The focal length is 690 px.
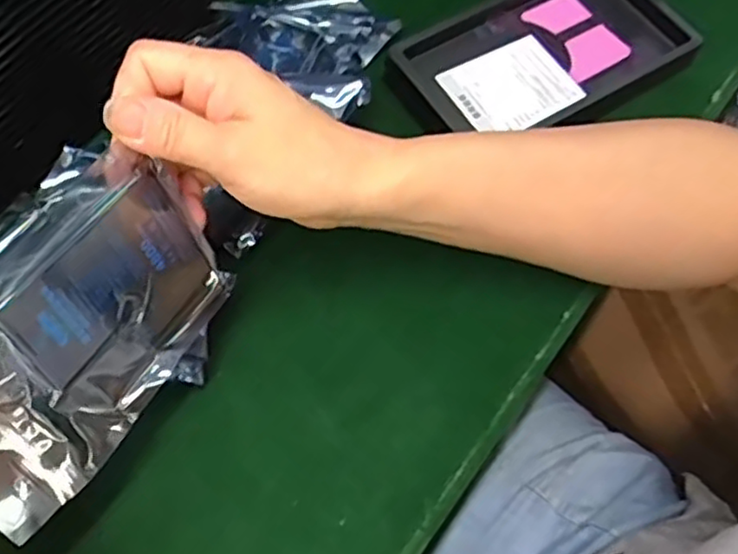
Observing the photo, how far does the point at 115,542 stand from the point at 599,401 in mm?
520

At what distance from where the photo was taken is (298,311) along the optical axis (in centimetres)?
35.4

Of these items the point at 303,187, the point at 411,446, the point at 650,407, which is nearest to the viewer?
the point at 303,187

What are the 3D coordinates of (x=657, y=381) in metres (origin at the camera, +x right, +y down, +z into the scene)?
(0.248, 0.091, 0.615)

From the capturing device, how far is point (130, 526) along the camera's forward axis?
0.307 metres

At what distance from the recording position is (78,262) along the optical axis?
264 millimetres

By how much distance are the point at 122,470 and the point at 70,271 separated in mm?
107

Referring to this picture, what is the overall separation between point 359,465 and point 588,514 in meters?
0.283

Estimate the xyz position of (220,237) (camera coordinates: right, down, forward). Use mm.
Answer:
(-80, -21, 366)

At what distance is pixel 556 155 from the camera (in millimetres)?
322

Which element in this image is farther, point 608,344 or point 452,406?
point 608,344

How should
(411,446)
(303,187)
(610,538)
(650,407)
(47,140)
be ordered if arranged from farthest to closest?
(650,407) → (610,538) → (47,140) → (411,446) → (303,187)

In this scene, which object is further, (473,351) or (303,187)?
(473,351)

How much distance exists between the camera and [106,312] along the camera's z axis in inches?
10.87

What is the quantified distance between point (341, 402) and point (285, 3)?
0.261 m

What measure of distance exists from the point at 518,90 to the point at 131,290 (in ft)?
0.821

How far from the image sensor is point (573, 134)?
1.091ft

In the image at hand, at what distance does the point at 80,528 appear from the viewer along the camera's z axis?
1.003ft

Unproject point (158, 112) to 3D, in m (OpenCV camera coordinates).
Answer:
(-0.086, -0.067, 0.276)

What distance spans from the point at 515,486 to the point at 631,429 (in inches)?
6.53

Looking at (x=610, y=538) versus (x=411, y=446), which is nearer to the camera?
(x=411, y=446)

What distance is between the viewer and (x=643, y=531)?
487 millimetres

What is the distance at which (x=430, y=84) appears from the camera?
401 mm
